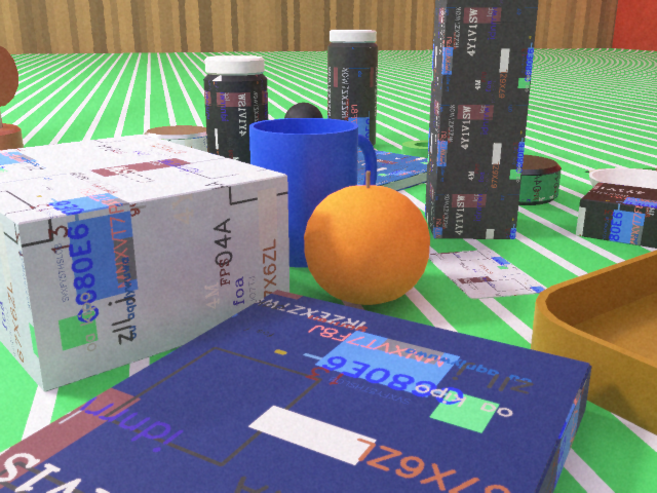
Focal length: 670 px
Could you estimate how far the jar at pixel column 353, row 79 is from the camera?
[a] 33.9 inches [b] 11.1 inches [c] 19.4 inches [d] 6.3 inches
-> a
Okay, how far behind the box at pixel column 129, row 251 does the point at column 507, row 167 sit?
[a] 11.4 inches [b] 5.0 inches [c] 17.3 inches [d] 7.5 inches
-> d
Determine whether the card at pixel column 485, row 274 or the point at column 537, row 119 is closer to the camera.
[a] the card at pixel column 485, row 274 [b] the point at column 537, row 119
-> a
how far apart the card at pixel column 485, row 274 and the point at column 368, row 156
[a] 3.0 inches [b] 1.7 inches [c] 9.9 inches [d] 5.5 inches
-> d
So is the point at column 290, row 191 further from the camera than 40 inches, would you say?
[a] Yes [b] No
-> b
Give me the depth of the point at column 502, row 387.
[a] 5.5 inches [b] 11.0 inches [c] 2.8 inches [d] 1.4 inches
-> b
